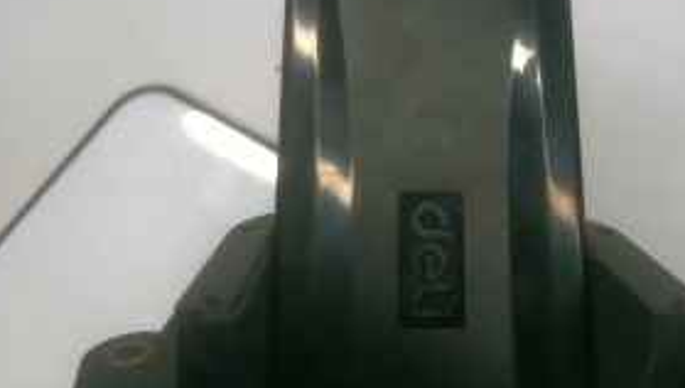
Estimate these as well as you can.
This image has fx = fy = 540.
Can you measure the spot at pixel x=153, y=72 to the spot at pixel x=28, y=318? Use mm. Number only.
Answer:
110
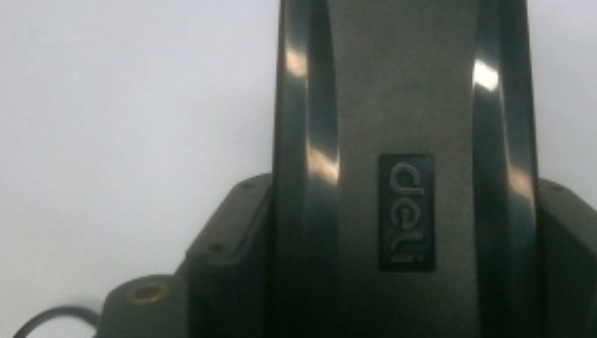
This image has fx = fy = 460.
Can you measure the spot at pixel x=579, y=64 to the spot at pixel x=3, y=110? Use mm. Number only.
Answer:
247
